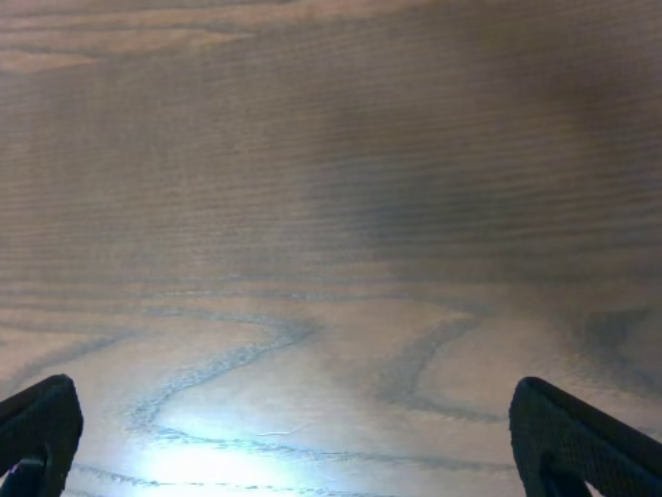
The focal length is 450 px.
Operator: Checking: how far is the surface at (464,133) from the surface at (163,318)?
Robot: Roughly 7.7in.
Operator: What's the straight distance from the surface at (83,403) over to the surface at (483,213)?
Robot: I'd say 9.6in.
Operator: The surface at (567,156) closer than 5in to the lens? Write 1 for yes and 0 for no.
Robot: 0
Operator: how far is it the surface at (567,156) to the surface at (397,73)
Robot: They're about 4.0in apart.
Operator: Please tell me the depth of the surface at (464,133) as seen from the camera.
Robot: Approximately 9.9in.
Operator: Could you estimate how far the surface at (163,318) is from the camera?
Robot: Roughly 9.6in from the viewpoint.
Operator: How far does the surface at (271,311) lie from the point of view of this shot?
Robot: Approximately 9.5in.
